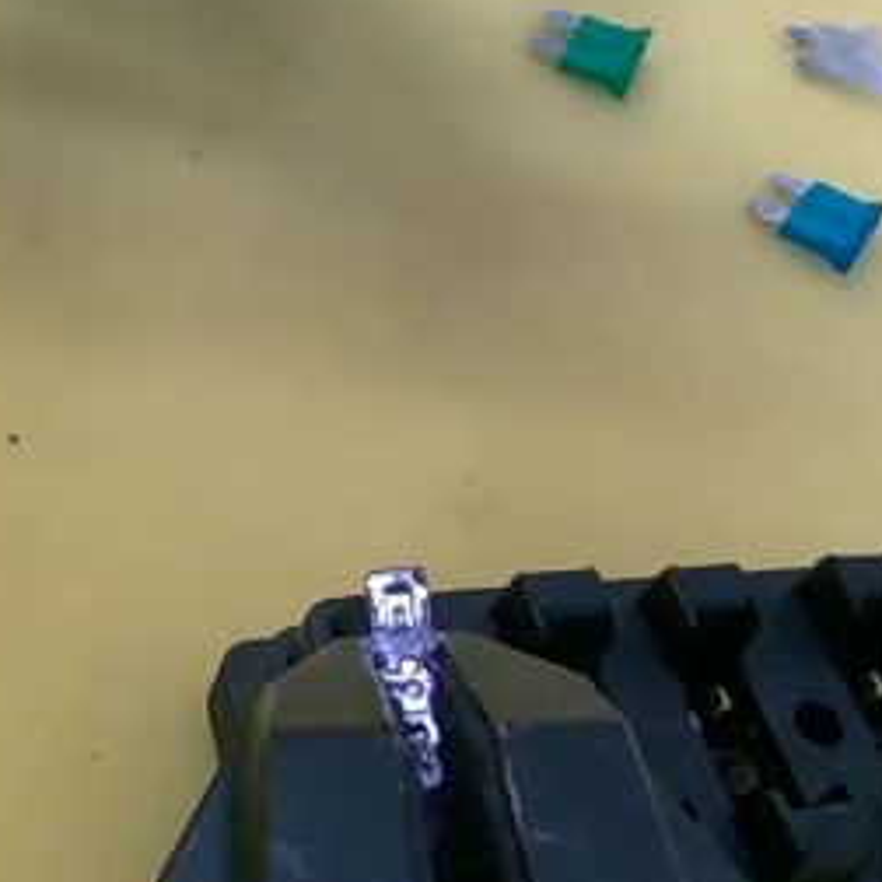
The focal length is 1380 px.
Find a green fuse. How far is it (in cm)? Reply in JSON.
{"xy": [586, 47], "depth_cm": 23.5}
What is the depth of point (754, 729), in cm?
13.3
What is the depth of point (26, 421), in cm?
16.2
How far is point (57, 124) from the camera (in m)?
0.196
